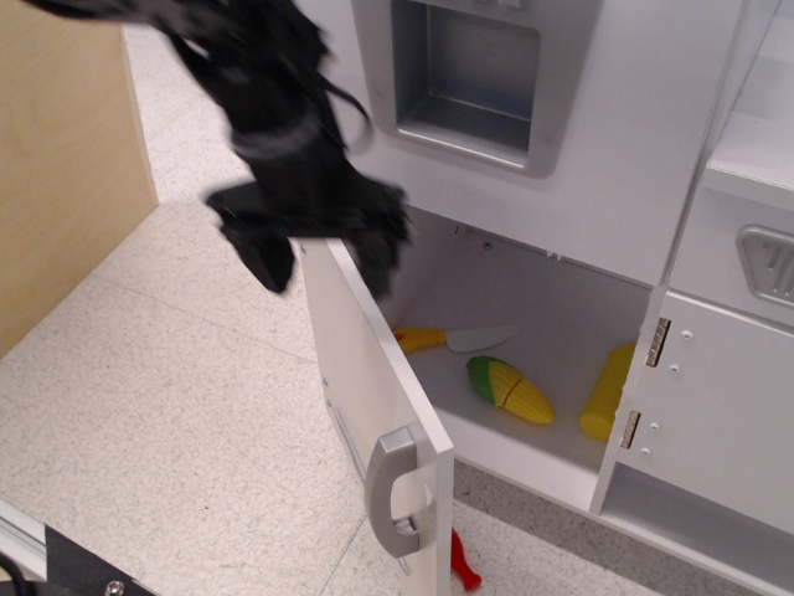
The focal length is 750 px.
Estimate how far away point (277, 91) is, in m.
0.299
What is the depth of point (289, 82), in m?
0.308
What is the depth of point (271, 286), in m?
0.407
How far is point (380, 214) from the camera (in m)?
0.361
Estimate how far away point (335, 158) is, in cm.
36.7
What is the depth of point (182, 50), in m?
0.291
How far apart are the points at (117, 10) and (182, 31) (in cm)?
3.1
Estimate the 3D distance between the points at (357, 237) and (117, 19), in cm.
15.2
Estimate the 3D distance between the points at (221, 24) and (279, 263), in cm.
17.3
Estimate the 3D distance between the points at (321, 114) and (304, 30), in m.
0.049
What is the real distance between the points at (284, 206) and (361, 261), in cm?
4.7
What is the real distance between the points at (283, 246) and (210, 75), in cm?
13.0
